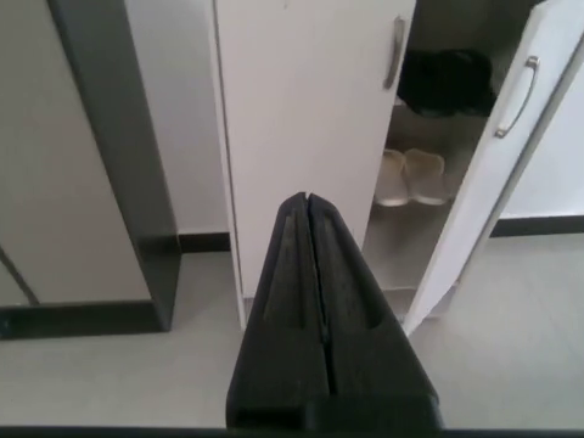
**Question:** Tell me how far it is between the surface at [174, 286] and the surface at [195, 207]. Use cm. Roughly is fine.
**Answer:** 21 centimetres

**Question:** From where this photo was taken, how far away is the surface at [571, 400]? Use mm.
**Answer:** 891 millimetres

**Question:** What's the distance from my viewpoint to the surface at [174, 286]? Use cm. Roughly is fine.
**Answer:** 102 centimetres

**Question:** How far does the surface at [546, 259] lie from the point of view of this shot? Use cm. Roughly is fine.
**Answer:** 115 centimetres

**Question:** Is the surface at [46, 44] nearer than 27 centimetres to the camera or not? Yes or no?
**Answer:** no

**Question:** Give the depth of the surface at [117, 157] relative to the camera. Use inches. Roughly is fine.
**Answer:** 25 inches

